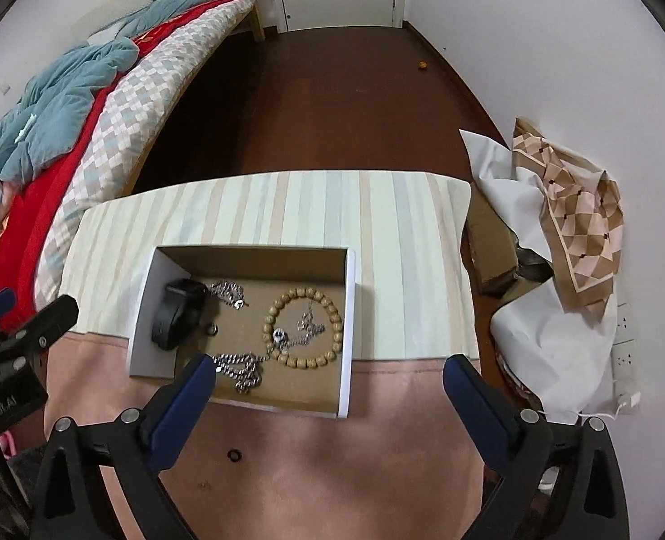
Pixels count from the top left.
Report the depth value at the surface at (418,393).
About 22.4 centimetres

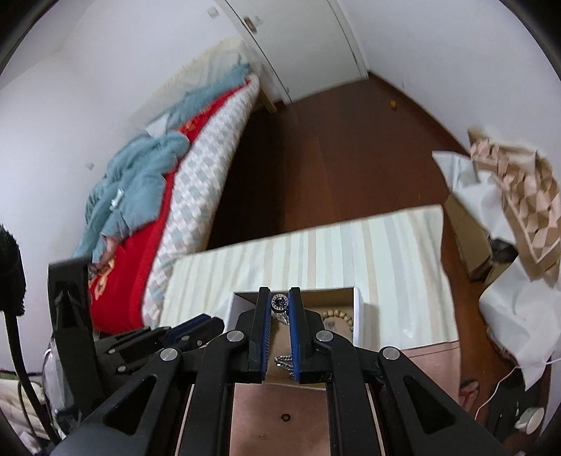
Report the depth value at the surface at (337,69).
About 157.0 centimetres

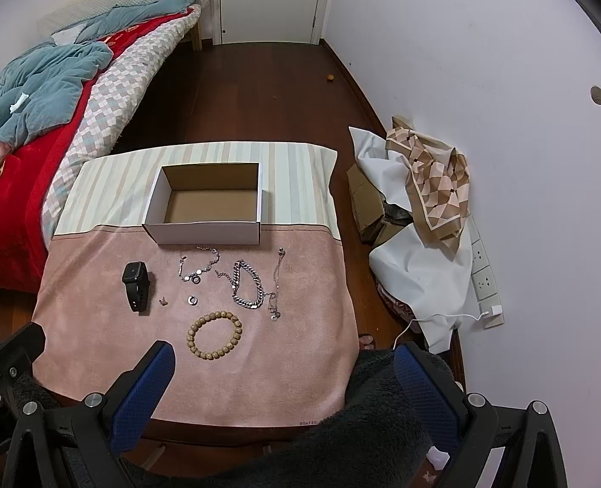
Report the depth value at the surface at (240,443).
About 28.8 centimetres

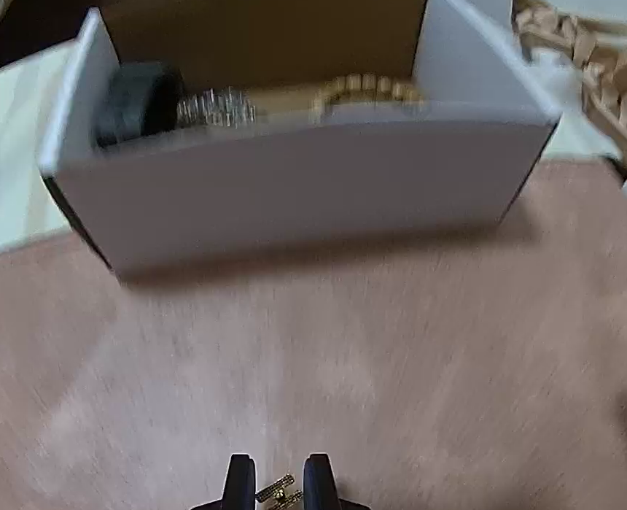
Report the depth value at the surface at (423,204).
About 18.2 centimetres

